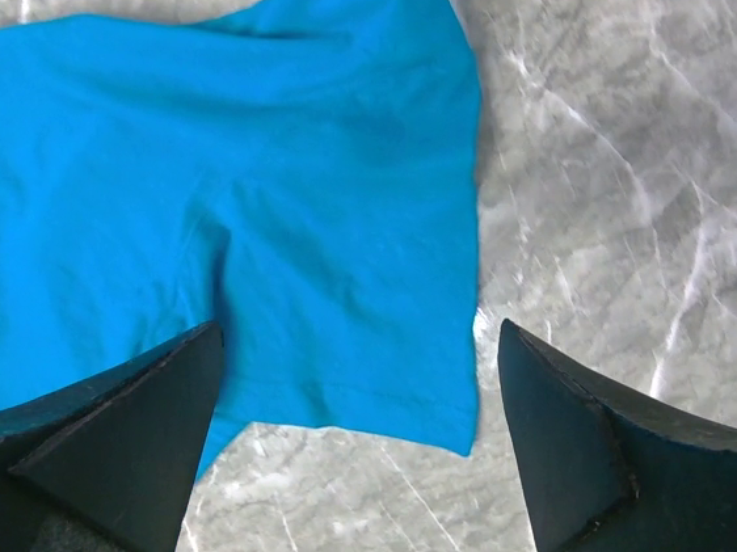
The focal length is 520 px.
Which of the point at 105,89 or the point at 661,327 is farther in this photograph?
the point at 105,89

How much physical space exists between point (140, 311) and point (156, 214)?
5.8 centimetres

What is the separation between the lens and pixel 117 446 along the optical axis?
3.56 inches

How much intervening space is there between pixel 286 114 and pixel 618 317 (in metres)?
0.17

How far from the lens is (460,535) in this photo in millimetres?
269

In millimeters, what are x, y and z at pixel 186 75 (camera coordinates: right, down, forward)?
(-82, -90, 231)

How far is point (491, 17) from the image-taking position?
19.3 centimetres

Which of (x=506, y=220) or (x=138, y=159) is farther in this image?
(x=138, y=159)

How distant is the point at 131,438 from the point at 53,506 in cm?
2.3

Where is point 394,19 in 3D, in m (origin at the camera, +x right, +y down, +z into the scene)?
(0.010, -0.100, 0.199)

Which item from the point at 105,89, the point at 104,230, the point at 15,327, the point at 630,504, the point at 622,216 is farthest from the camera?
the point at 15,327

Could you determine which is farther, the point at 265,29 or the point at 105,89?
the point at 105,89

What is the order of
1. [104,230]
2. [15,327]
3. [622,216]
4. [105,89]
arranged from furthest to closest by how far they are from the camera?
[15,327] > [104,230] > [105,89] > [622,216]

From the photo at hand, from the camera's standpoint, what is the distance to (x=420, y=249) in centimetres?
22.6

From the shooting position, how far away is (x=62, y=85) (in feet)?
0.84

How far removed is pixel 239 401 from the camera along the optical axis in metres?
0.28

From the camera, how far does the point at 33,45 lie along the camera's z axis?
25.2 cm

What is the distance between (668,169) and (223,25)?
19.1 cm

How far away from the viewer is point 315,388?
0.870 feet

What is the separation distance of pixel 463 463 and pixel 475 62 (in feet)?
0.61

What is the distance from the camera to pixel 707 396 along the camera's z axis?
0.21 meters

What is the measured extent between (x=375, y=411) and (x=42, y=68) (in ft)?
0.78

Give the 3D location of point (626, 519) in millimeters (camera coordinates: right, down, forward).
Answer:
(36, 34, 71)
